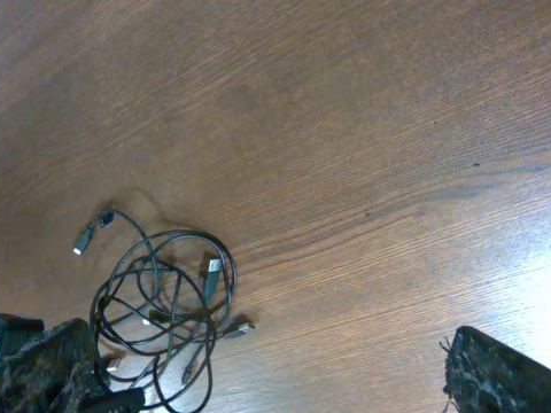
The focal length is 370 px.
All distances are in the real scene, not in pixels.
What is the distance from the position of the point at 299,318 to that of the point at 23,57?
395mm

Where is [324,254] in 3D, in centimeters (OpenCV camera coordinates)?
(4.4, 4.3, 33.9)

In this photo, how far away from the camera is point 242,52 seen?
330 millimetres

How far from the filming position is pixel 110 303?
1.349 feet

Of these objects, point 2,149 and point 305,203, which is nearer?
point 305,203

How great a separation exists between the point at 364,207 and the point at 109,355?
0.332 metres

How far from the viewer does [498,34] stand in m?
0.277

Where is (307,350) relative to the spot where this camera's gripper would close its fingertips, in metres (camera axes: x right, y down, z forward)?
(0.031, 0.104, 0.264)

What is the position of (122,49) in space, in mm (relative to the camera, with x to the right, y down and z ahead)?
(-149, -153, 360)

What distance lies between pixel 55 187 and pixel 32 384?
391 millimetres

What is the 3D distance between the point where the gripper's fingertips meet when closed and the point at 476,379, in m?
0.047

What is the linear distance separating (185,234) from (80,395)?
28.5 centimetres

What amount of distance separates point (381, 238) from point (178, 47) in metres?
0.254

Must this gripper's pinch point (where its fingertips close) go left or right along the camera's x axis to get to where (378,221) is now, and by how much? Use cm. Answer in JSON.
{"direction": "right", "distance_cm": 8.9}

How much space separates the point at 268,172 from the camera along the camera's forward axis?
34.0cm

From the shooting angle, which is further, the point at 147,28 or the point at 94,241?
the point at 94,241

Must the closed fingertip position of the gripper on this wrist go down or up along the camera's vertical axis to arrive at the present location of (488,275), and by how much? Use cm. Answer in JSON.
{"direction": "down", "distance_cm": 2.3}

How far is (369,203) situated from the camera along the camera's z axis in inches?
12.66

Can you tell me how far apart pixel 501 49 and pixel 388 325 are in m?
0.242

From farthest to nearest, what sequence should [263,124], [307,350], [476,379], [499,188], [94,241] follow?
[94,241] > [307,350] > [263,124] > [499,188] > [476,379]

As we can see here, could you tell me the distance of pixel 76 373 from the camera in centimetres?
8.7

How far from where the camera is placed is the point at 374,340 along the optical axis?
0.339 metres

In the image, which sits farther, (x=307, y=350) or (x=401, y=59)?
(x=307, y=350)

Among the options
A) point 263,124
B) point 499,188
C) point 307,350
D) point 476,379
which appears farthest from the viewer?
point 307,350

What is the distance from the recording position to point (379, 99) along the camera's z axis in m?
0.306

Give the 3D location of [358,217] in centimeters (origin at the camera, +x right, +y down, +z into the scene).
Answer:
(7.3, 1.0, 32.5)

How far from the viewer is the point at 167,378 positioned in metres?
0.408
